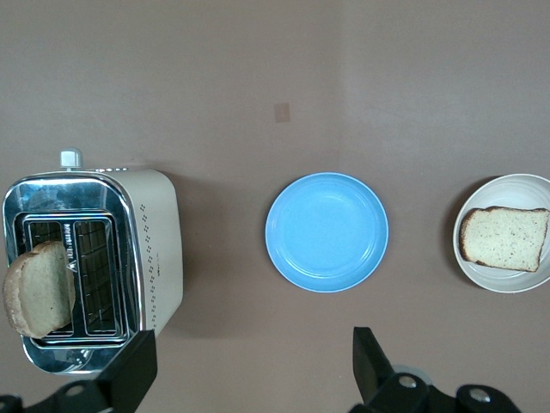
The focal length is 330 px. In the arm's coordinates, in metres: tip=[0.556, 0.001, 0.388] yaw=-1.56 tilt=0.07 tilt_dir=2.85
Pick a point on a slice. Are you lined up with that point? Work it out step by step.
Slice: pixel (39, 283)
Going straight down, the gripper lands at: (276, 211)
Offset right in the picture: about -0.263 m
Offset up in the picture: about -0.047 m
Picture right, in the arm's axes = (cos(yaw), sin(yaw)) = (cos(-1.56), sin(-1.56)) = (0.011, -1.000)
Picture up, in the arm's axes = (-sin(yaw), cos(yaw)) = (1.000, 0.011)
Move = offset right * picture right + offset up * picture up = -0.263 * (0.011, -1.000) + (-0.047) * (1.000, 0.011) = (-0.050, 0.262) m
Goal = tip + move = (0.556, 0.001) + (-0.050, 0.262) = (0.506, 0.263) m
Length of the move = sqrt((-0.050)^2 + 0.262^2) = 0.267 m
Lined up (within 0.02 m)? 0.267 >= 0.02, so no
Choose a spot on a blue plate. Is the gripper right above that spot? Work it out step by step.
Blue plate: pixel (327, 230)
Going straight down, the gripper lands at: (276, 211)
Offset right in the picture: about 0.084 m
Offset up in the picture: about -0.034 m
Picture right, in the arm's axes = (cos(yaw), sin(yaw)) = (cos(-1.56), sin(-1.56)) = (0.011, -1.000)
Picture up, in the arm's axes = (-sin(yaw), cos(yaw)) = (1.000, 0.011)
Move = offset right * picture right + offset up * picture up = 0.084 * (0.011, -1.000) + (-0.034) * (1.000, 0.011) = (-0.033, -0.084) m
Goal = tip + move = (0.556, 0.001) + (-0.033, -0.084) = (0.523, -0.083) m
Length of the move = sqrt((-0.033)^2 + (-0.084)^2) = 0.090 m
Lined up (within 0.02 m)? 0.090 >= 0.02, so no
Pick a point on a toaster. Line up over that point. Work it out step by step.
Toaster: pixel (113, 217)
Going straight down, the gripper lands at: (276, 211)
Offset right in the picture: about -0.180 m
Offset up in the picture: about 0.024 m
Picture right, in the arm's axes = (cos(yaw), sin(yaw)) = (cos(-1.56), sin(-1.56)) = (0.011, -1.000)
Picture up, in the arm's axes = (-sin(yaw), cos(yaw)) = (1.000, 0.011)
Move = offset right * picture right + offset up * picture up = -0.180 * (0.011, -1.000) + 0.024 * (1.000, 0.011) = (0.022, 0.180) m
Goal = tip + move = (0.556, 0.001) + (0.022, 0.180) = (0.578, 0.181) m
Length of the move = sqrt(0.022^2 + 0.180^2) = 0.181 m
Already lined up (within 0.02 m)? 0.181 >= 0.02, so no
